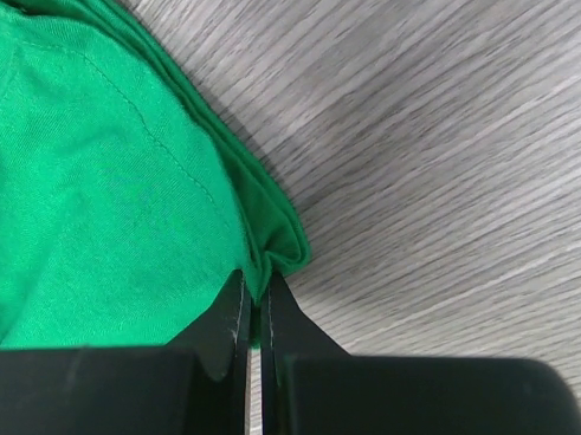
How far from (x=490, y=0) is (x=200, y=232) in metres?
0.103

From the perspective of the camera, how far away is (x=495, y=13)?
0.342ft

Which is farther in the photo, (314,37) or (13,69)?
(13,69)

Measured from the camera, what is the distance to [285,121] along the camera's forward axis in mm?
131

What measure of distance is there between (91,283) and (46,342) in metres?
0.052

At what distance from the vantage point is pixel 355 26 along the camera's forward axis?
11.5 centimetres

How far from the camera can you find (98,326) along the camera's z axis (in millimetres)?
191

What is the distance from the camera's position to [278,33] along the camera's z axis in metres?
0.122

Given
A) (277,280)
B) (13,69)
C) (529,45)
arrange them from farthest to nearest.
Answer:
(13,69) > (277,280) > (529,45)

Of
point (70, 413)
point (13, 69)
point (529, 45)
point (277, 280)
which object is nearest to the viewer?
point (70, 413)

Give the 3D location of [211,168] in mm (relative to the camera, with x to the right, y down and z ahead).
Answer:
(-24, -15, 139)

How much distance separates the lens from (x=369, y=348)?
148 millimetres

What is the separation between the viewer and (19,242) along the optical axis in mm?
189

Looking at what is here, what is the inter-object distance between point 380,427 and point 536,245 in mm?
103

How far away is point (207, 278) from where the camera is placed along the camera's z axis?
16.0cm

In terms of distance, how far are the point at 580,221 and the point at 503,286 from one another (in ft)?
0.081

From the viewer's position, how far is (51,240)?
18.0cm

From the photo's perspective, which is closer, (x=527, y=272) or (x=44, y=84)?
(x=527, y=272)

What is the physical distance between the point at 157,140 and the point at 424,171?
81 millimetres

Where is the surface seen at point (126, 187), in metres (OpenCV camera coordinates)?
(-0.056, -0.010, 0.155)

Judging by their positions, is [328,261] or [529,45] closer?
[529,45]

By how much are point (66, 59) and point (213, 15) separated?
0.176ft

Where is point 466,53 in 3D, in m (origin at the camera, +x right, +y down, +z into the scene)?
(0.041, -0.038, 0.109)
